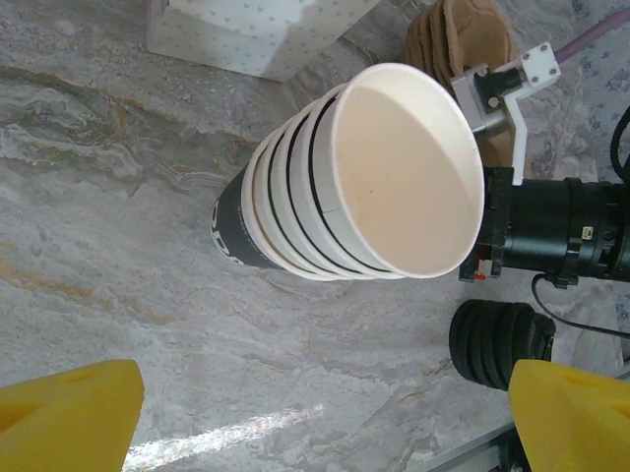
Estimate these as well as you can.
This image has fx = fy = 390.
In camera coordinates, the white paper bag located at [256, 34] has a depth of 0.262 m.
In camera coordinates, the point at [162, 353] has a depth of 0.260 m.
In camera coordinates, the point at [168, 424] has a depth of 0.257 m.
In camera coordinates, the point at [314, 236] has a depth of 0.149 m.
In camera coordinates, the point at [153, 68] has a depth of 0.278 m.
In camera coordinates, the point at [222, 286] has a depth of 0.287 m.
